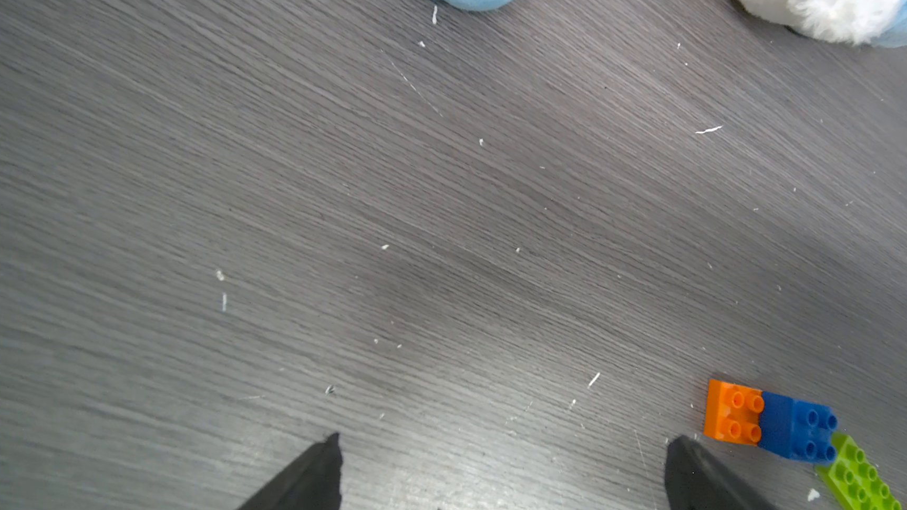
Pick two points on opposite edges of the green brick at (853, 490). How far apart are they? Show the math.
Physical size ≈ 3.3 cm
Edges: (839, 501), (877, 473)
Size in pixels = √((877 − 839)² + (501 − 473)²) = 47 px
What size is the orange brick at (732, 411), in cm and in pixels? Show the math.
Physical size ≈ 3.4 cm
Edges: (706, 408), (759, 415)
Size in pixels = √((759 − 706)² + (415 − 408)²) = 53 px
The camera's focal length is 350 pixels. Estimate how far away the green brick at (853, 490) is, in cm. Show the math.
Distance from the camera = focal length × physical size / size in pixels = 350 × 3.3 / 47 = 24.6 cm
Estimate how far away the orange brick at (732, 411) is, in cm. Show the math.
Distance from the camera = focal length × physical size / size in pixels = 350 × 3.4 / 53 = 22.5 cm
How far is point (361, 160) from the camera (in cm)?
17.0
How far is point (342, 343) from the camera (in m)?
0.161
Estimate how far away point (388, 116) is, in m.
0.175
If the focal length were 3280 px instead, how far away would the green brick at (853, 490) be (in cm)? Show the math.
Distance from the camera = focal length × physical size / size in pixels = 3280 × 3.3 / 47 = 230.3 cm
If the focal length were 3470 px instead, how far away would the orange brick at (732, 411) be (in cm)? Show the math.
Distance from the camera = focal length × physical size / size in pixels = 3470 × 3.4 / 53 = 222.6 cm
